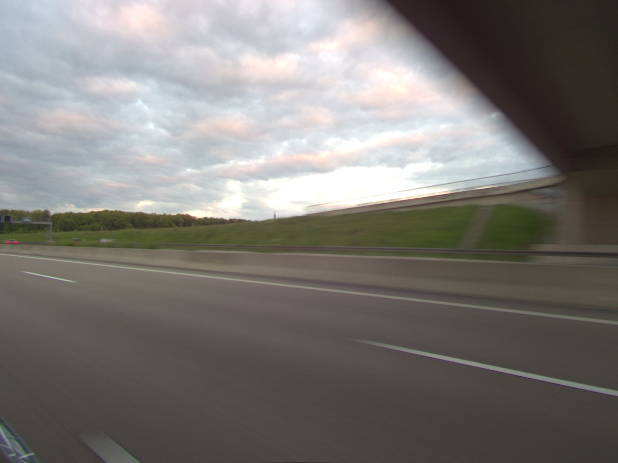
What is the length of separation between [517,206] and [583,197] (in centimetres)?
725

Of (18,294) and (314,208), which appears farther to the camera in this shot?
(314,208)

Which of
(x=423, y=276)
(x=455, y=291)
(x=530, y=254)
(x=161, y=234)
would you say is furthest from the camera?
(x=161, y=234)

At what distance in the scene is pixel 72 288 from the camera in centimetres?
1142

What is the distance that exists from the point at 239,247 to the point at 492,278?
1638 inches

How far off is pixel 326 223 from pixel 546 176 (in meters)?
22.1

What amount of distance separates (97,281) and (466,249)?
26.2 meters

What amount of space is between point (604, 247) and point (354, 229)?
21.4 m

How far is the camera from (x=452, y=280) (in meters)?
9.51

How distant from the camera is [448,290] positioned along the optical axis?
9.45 metres

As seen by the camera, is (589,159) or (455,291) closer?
(455,291)

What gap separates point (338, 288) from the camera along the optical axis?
10985 millimetres

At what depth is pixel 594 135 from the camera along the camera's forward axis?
721 inches

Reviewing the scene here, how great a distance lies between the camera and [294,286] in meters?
11.3

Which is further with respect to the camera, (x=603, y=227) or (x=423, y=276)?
(x=603, y=227)

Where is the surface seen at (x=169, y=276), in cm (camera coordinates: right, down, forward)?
(-544, 169, 1493)

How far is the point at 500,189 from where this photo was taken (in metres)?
35.2

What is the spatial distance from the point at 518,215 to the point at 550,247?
223 inches

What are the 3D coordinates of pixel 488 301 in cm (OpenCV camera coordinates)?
(391, 149, 849)

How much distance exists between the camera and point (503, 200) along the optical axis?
3526 centimetres

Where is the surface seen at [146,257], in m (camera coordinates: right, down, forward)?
(-8.40, 1.28, 19.73)

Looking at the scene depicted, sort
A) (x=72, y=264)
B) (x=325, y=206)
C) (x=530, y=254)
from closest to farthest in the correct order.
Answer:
(x=72, y=264) → (x=530, y=254) → (x=325, y=206)

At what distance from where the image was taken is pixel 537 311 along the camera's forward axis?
24.5 ft
